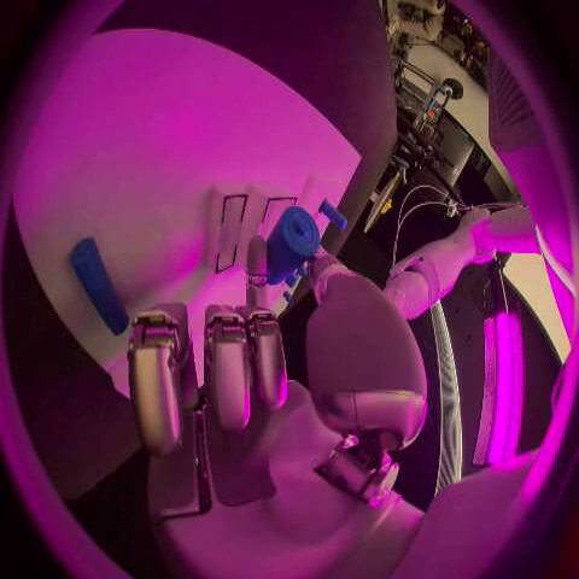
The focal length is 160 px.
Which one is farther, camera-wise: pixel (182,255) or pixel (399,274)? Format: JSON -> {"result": "pixel (399,274)"}
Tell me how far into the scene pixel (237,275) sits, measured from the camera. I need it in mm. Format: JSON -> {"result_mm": 178}
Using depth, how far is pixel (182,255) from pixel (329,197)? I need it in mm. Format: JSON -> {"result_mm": 231}
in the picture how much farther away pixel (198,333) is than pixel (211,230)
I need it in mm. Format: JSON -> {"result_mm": 66}
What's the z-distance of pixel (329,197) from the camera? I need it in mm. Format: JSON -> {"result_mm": 249}
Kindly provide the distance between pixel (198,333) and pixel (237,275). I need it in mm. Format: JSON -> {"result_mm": 75}
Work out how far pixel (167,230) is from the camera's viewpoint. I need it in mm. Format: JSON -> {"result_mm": 83}
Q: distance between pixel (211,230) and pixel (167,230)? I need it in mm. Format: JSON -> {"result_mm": 33}
